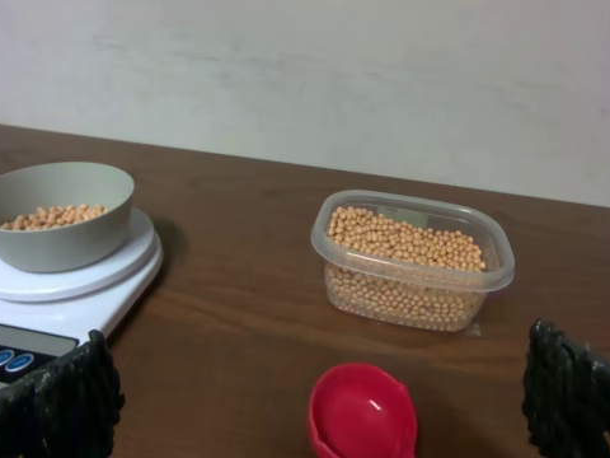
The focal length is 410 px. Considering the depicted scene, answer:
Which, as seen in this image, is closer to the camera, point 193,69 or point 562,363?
point 562,363

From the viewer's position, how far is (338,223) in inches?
14.22

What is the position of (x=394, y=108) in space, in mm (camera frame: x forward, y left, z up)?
(567, -124, 166)

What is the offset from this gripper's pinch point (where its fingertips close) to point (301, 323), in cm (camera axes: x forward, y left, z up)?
(24.8, 0.4, -4.4)

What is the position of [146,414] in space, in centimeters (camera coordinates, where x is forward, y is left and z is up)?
(26.5, 10.1, -11.9)

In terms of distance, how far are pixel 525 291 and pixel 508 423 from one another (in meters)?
0.161

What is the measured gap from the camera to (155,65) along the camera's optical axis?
0.591 metres

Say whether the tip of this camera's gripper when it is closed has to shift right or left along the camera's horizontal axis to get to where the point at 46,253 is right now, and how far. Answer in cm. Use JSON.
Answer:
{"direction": "left", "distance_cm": 18.8}

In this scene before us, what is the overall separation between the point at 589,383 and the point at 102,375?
0.097 metres

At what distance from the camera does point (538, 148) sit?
0.565m

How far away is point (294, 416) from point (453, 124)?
0.453m

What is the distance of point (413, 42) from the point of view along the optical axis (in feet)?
1.710

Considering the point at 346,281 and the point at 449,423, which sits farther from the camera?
the point at 346,281

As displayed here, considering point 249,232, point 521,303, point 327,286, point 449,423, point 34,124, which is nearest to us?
point 449,423

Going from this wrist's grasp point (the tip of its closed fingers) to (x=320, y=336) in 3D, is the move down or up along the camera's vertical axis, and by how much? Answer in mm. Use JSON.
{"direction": "down", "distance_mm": 52}

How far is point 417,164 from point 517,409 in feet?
1.270

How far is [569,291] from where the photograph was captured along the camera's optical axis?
1.319 feet

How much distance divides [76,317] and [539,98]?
57.9 centimetres

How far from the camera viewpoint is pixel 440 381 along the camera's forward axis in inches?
11.88

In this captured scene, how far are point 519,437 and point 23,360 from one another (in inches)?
12.94

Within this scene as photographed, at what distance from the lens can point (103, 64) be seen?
602 mm

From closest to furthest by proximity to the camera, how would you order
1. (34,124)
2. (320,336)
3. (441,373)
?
(441,373)
(320,336)
(34,124)

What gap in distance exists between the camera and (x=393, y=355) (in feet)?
1.048

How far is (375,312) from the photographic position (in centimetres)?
34.0

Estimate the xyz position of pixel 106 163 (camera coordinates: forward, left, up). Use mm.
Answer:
(586, 281, 93)

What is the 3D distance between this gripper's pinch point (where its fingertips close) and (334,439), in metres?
0.186

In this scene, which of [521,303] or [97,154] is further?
[97,154]
